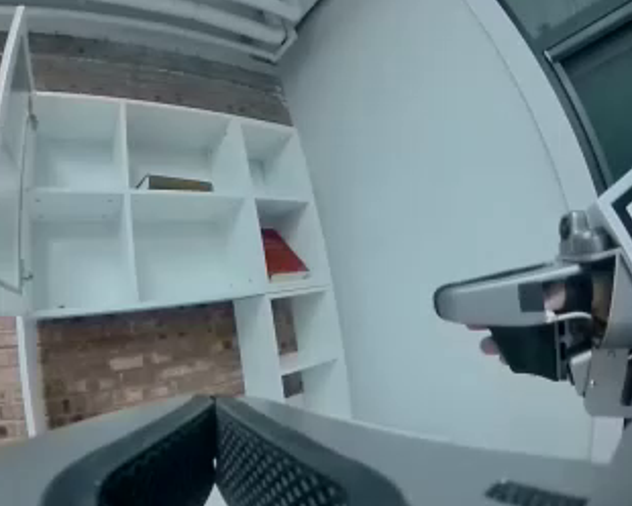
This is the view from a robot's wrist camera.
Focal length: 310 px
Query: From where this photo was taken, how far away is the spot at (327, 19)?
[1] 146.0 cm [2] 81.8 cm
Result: 1
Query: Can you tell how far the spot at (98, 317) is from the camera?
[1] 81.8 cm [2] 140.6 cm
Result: 1
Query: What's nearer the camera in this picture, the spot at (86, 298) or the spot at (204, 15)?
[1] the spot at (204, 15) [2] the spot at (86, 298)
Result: 2
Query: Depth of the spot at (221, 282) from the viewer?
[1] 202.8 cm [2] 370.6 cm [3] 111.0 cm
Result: 3
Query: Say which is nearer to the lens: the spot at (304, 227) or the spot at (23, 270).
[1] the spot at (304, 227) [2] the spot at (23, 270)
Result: 2
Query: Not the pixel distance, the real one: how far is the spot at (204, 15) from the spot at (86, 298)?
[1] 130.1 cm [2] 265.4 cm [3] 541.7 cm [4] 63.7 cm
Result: 1
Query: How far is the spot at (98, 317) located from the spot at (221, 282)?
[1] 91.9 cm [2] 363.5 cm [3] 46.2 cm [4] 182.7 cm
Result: 3
